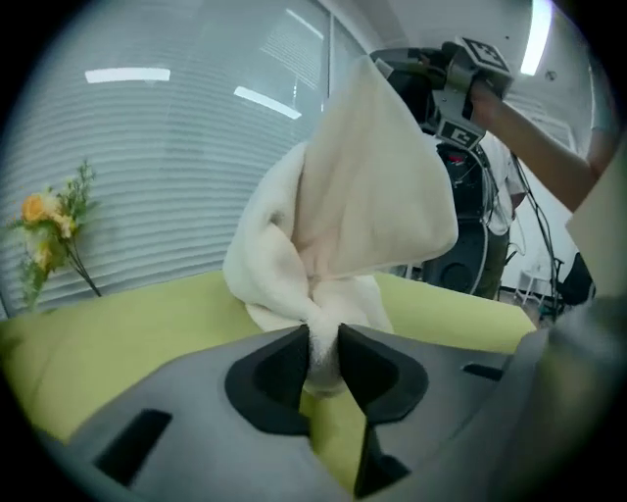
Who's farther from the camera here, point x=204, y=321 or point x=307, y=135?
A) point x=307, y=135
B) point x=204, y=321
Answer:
A) point x=307, y=135
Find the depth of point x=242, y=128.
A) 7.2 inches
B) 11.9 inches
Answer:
B) 11.9 inches
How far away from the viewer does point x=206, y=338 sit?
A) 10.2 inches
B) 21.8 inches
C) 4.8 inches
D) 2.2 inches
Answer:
C) 4.8 inches
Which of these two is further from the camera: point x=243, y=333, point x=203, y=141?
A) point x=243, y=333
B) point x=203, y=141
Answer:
B) point x=203, y=141
